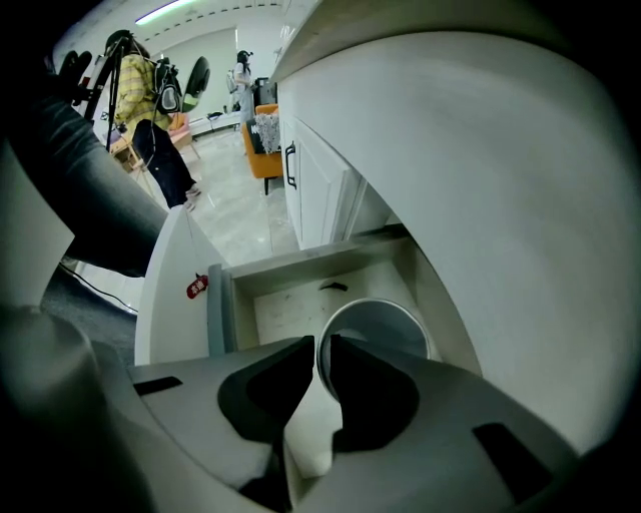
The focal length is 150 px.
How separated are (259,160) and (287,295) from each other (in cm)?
105.9

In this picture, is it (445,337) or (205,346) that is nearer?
(205,346)

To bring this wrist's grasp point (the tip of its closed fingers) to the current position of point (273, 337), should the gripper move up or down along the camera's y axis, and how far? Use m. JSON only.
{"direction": "down", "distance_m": 0.037}

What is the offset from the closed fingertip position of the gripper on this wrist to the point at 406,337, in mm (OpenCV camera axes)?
(79, 10, 2)

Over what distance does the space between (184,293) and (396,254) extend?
244mm

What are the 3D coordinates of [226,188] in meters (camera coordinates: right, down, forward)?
(-0.861, -0.675, 1.168)

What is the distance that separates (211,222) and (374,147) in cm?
124.7

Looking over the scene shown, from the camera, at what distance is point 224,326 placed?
100mm

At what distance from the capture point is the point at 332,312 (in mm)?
183

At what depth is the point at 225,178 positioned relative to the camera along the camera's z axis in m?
1.26

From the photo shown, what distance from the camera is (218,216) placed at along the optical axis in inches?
39.08

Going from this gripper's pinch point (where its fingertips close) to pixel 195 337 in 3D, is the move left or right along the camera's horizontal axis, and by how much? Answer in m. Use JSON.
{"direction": "left", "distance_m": 0.077}

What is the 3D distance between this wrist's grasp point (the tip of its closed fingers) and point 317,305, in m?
0.08

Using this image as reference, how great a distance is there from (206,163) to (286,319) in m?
2.39

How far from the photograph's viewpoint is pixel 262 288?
0.17m

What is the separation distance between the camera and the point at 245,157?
149.5 cm

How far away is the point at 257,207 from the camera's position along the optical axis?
1038 millimetres

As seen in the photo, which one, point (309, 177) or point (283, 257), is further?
point (309, 177)

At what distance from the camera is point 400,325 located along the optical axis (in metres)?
0.11

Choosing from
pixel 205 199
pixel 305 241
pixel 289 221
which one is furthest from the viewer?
pixel 205 199

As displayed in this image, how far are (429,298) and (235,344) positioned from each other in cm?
22.0

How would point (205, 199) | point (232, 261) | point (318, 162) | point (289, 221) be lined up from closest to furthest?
point (318, 162) < point (232, 261) < point (289, 221) < point (205, 199)

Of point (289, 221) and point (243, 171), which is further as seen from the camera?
point (243, 171)

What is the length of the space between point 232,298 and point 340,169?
156 millimetres

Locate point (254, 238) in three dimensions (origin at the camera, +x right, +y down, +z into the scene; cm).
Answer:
(-41.5, -14.7, 89.8)

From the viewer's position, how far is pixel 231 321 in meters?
0.11

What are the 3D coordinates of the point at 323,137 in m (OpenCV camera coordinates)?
(0.003, -0.149, 0.149)
